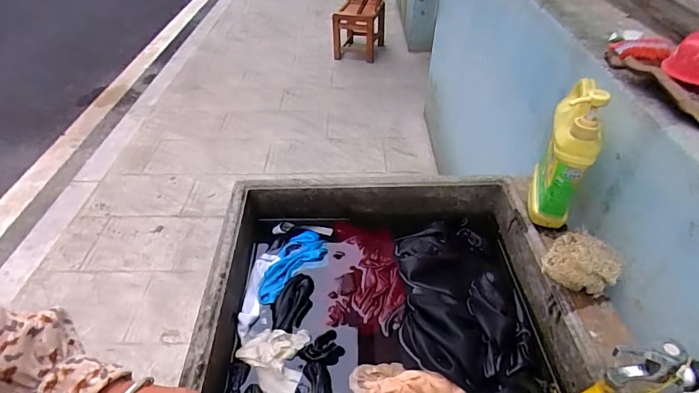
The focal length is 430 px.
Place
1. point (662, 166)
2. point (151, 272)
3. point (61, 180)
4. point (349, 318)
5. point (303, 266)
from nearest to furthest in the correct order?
point (662, 166), point (349, 318), point (303, 266), point (151, 272), point (61, 180)

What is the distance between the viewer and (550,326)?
0.621 m

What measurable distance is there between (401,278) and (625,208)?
1.175ft

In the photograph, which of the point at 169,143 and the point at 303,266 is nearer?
the point at 303,266

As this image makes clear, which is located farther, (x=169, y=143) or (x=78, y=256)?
(x=169, y=143)

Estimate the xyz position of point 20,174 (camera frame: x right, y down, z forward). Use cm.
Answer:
(-158.6, -10.7, 204.8)

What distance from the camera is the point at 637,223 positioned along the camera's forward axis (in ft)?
1.981

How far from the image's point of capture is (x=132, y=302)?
4.772 ft

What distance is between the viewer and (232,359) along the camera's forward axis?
629mm

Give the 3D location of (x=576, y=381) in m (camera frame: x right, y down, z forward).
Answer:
(0.299, 0.244, 0.560)

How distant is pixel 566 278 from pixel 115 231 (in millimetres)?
1609

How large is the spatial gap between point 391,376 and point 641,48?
0.629 metres

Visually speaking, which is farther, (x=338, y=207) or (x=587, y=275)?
(x=338, y=207)

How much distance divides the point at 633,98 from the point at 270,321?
0.651 metres

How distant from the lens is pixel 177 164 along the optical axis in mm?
1967

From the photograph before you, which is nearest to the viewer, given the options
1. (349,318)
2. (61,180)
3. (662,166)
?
(662,166)

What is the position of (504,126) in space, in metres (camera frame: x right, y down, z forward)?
(0.618, -0.278, 1.693)

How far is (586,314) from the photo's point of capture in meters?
0.591

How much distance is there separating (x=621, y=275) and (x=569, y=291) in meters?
0.085

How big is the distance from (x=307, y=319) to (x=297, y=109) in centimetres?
165.8

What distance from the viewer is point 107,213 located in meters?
1.723

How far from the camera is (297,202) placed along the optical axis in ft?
2.679

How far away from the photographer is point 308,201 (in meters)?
0.817
